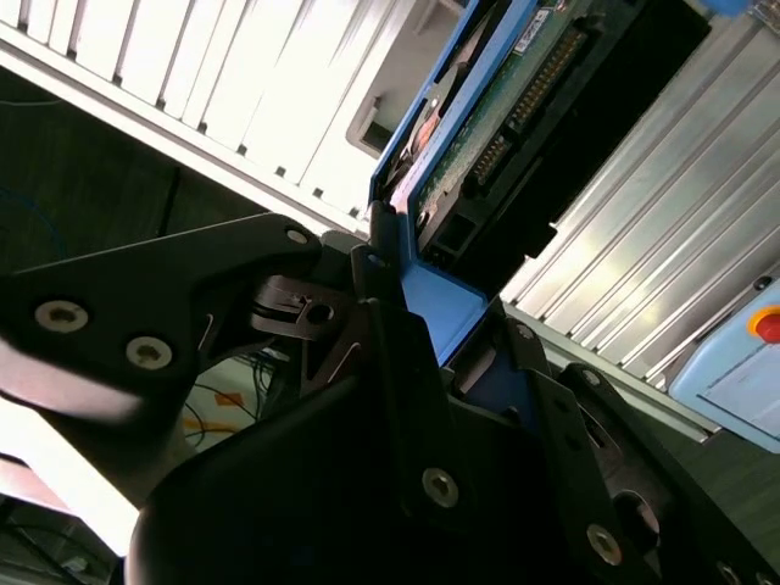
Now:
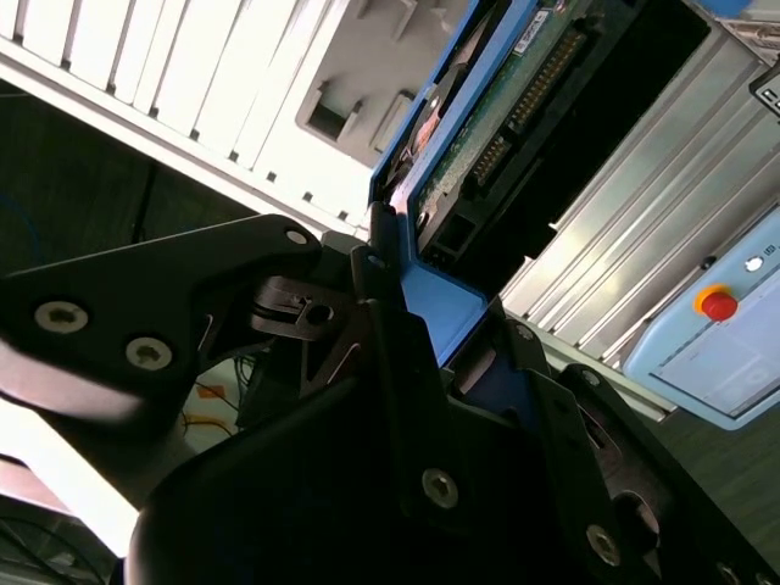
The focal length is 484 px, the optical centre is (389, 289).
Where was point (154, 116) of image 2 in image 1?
[202, 131]
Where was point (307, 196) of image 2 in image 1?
[353, 212]
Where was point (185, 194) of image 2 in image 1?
[208, 201]
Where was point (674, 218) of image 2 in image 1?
[727, 238]
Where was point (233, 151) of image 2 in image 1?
[280, 166]
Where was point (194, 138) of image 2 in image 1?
[241, 153]
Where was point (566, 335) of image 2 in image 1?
[609, 354]
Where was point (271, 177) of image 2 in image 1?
[317, 192]
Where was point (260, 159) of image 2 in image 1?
[307, 174]
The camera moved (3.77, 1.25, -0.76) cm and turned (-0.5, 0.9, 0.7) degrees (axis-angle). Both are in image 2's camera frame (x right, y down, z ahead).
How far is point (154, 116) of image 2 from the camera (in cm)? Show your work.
In image 1: (202, 131)
Lens distortion: small
With the camera's turn undone = (202, 131) rotated by (0.5, -0.9, -0.7) degrees = (191, 128)
Parallax in x = 191 - 154 = 37 px
Pixels from centre = 191 - 389 = -198 px
Depth = (focal length * move right - pixels from centre * move ahead) / parallax = (484 * 3.77 - (-198) * (-0.76)) / 37 = (1824.68 - 150.48) / 37 = 1674.2 / 37 = 45.2 cm
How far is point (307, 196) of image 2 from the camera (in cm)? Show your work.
In image 1: (353, 212)
Lens distortion: small
With the camera's turn undone = (353, 212) rotated by (0.5, -0.9, -0.7) degrees = (344, 208)
Parallax in x = 344 - 307 = 37 px
Pixels from centre = 344 - 389 = -45 px
Depth = (focal length * move right - pixels from centre * move ahead) / parallax = (484 * 3.77 - (-45) * (-0.76)) / 37 = (1824.68 - 34.2) / 37 = 1790.48 / 37 = 48.4 cm
